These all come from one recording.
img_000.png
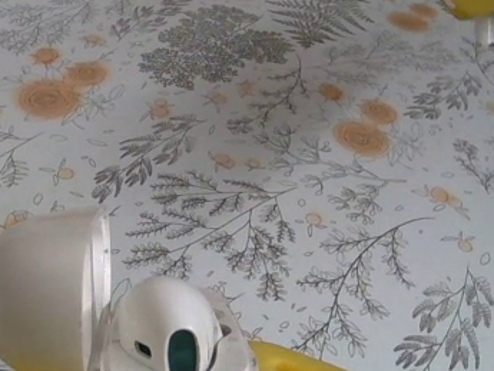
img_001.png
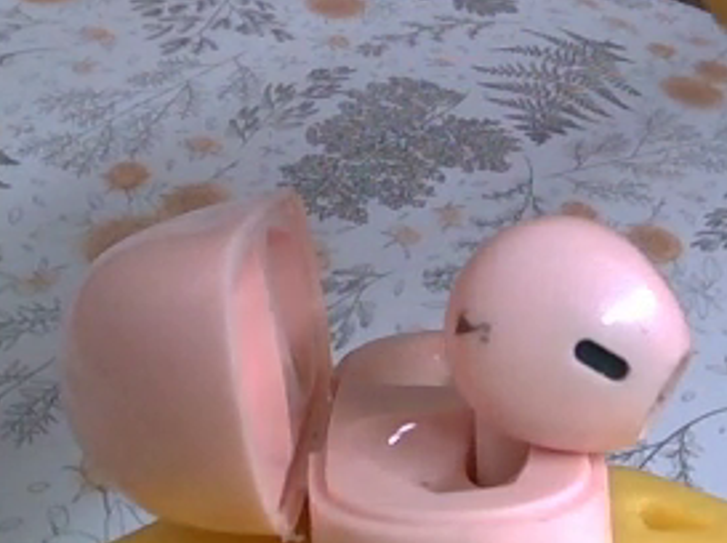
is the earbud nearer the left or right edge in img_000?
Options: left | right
left
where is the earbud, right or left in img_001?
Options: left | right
right
